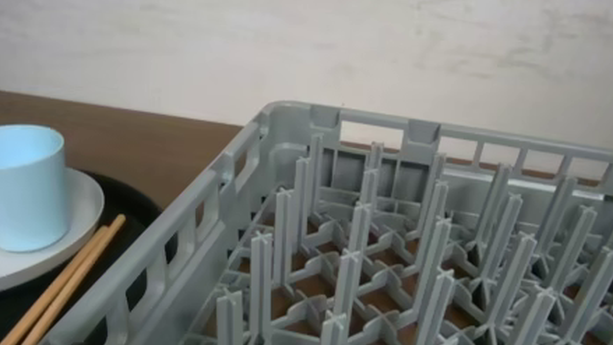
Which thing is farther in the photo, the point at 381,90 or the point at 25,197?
the point at 381,90

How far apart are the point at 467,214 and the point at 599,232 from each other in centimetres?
12.7

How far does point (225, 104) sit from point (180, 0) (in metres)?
0.143

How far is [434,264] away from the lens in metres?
0.324

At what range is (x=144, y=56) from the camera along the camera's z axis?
25.41 inches

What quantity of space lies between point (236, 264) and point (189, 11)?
38.6 centimetres

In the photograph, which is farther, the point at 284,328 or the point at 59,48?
the point at 59,48

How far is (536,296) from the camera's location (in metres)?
0.263

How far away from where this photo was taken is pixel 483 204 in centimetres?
42.6

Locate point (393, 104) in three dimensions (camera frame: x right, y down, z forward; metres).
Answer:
(0.115, -0.090, 0.604)

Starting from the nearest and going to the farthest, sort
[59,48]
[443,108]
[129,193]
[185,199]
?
[185,199]
[129,193]
[443,108]
[59,48]

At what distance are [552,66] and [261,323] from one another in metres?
0.469

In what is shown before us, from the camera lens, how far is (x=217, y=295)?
0.328m

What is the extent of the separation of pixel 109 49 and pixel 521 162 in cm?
55.7

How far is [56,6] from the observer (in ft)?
2.099

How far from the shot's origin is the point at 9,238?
35.8cm

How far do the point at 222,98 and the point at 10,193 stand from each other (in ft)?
1.157

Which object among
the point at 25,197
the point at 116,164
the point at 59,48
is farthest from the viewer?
the point at 59,48

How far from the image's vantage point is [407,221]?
0.441 metres

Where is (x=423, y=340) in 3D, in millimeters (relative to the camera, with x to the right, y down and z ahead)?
(74, 105, 277)

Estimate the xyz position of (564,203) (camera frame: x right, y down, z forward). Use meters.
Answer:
(0.236, 0.028, 0.407)

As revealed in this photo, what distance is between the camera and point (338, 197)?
0.453m

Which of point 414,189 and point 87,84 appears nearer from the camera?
point 414,189
